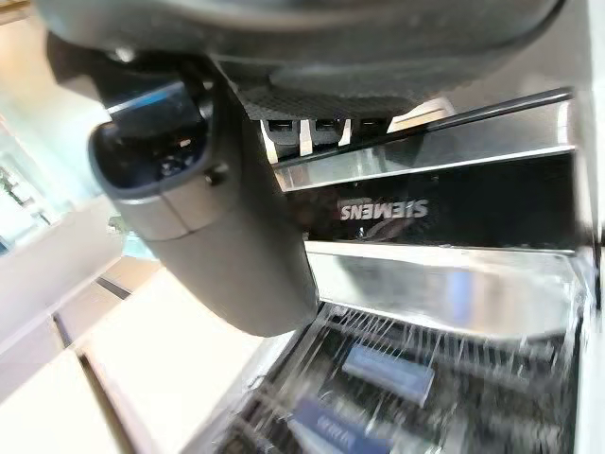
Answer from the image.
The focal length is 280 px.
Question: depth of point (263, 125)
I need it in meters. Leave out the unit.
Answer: 0.112

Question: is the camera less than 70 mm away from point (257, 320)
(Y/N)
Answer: N.

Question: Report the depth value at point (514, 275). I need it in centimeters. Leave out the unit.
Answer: 10.9

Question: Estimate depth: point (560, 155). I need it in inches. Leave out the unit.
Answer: 3.6

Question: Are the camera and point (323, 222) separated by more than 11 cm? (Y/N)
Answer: Y.

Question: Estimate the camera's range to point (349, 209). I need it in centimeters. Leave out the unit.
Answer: 13.5

